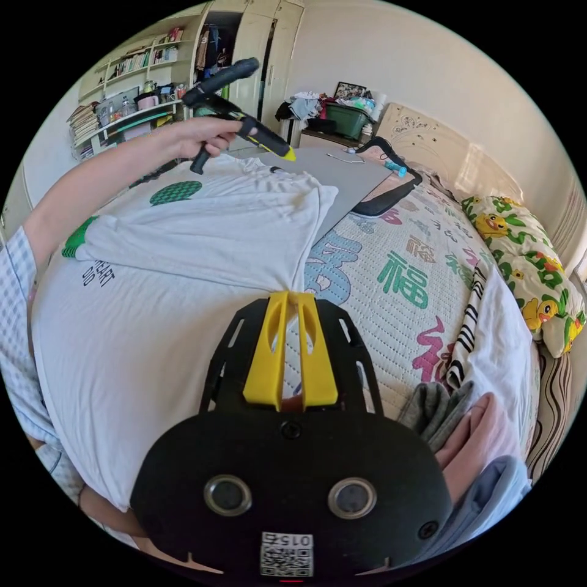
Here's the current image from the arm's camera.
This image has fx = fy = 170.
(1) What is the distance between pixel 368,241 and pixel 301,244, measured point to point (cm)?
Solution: Roughly 13.6 centimetres
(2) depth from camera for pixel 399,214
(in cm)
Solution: Roughly 39.1 centimetres
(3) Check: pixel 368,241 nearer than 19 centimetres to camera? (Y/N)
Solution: N
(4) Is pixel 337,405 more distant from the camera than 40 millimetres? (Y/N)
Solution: Y
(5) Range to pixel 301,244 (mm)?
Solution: Roughly 229 millimetres
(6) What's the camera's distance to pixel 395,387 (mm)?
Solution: Roughly 151 millimetres
